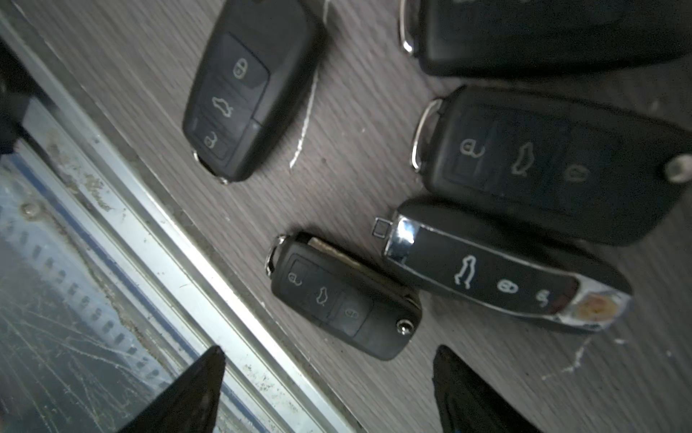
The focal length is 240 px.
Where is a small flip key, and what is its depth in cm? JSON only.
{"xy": [345, 296], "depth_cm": 9.4}
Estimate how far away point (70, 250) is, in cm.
16.2
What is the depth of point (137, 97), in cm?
11.2
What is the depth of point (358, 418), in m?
0.14
